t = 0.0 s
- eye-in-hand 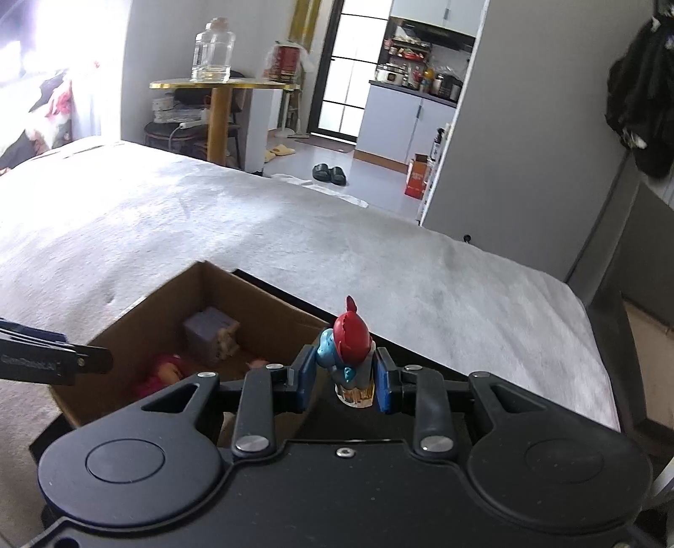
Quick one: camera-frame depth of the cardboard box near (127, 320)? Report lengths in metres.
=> The cardboard box near (127, 320) sits about 0.214 m away.
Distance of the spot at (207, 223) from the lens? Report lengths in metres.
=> I'd say 0.543 m.
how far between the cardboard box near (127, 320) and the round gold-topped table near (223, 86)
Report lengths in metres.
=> roughly 0.805 m
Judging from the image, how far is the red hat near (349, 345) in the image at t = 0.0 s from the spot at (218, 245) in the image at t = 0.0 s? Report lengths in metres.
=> My estimate is 0.428 m.
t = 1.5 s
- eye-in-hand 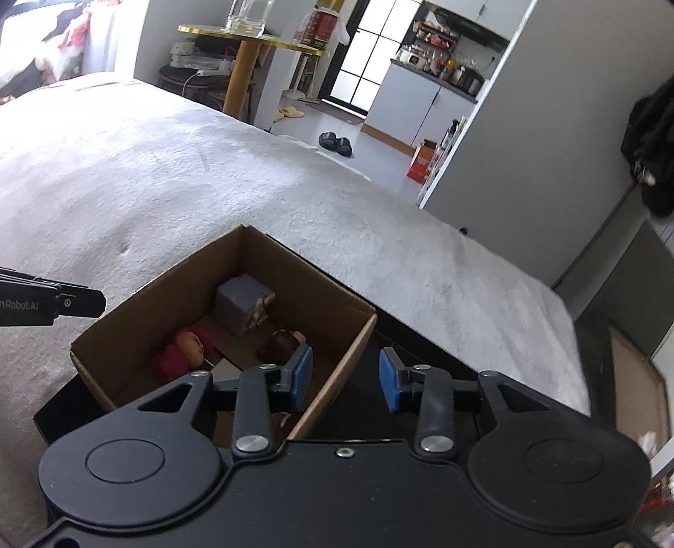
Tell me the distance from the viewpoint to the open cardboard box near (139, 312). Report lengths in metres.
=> The open cardboard box near (139, 312) sits about 0.196 m away.
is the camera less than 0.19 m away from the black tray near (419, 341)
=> nope
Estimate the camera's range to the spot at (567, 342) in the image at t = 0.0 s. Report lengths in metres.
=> Its depth is about 0.449 m.
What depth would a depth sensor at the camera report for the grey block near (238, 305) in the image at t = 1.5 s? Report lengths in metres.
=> Maybe 0.272 m.
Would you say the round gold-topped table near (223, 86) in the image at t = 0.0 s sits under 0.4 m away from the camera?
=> nope
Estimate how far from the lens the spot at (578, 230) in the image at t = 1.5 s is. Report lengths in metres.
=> It's 1.333 m away.
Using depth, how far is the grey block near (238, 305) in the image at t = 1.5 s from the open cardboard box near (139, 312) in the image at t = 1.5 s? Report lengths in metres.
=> It comes to 0.095 m.
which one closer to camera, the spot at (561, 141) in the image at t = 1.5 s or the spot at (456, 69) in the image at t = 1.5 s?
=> The spot at (561, 141) in the image at t = 1.5 s, I think.
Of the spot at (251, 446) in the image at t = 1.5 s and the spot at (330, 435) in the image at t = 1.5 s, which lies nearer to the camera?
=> The nearer one is the spot at (251, 446) in the image at t = 1.5 s.
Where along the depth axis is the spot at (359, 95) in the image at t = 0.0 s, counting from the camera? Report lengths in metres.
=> About 2.840 m.
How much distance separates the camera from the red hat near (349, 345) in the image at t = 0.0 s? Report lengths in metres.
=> The camera is 0.120 m from the red hat near (349, 345) in the image at t = 0.0 s.
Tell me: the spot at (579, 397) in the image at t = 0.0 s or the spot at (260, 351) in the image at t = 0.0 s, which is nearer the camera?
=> The spot at (260, 351) in the image at t = 0.0 s is closer to the camera.
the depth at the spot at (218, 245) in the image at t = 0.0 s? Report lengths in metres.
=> 0.484 m or so.
